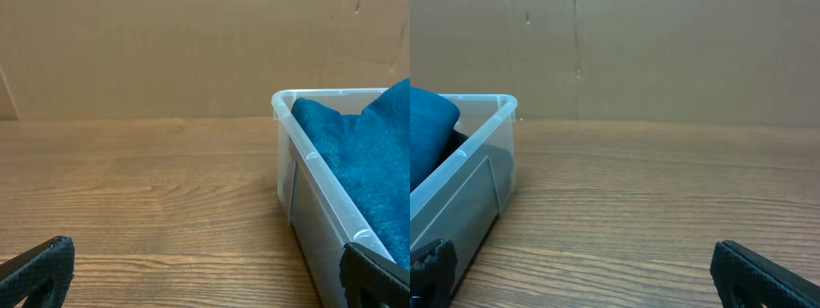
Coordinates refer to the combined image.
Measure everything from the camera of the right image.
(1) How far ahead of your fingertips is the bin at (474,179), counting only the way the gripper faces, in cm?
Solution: Approx. 16.9 cm
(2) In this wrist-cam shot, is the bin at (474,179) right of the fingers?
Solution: No
